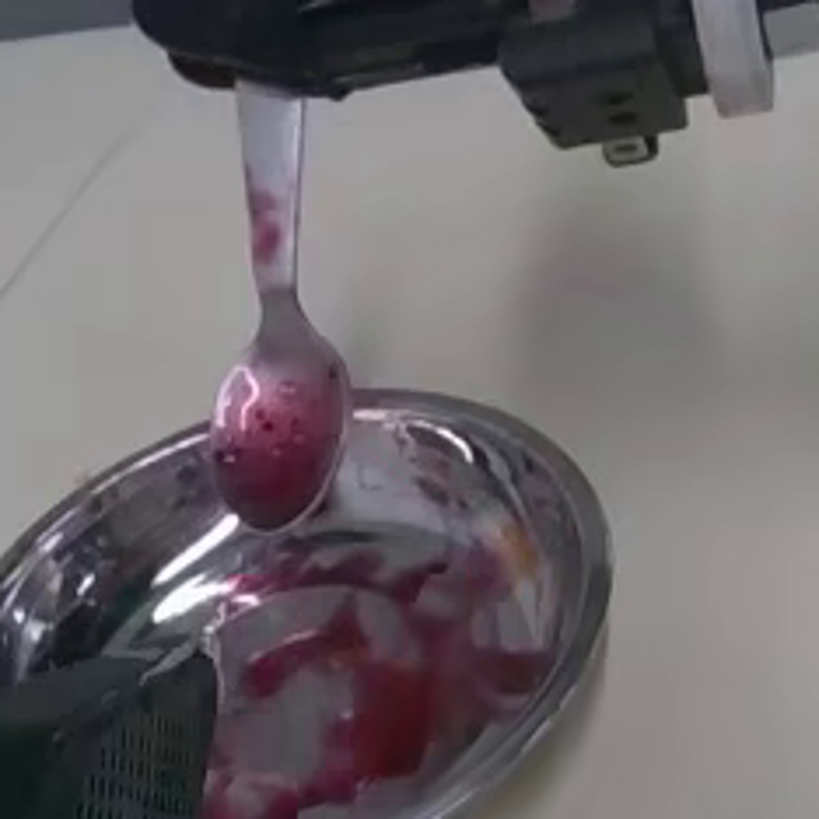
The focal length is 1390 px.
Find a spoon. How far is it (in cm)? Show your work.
Position in the image: (285, 397)
Opposite edges: (270, 530), (304, 105)
Apparent span = √((304 - 270)² + (530 - 105)²) = 426 px
Physical span ≈ 8.7 cm
Depth = focal length × physical span / apparent span = 1390 × 8.7 / 426 = 28.4 cm
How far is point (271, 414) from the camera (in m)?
0.279
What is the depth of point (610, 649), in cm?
28.8
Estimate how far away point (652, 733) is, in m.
0.270
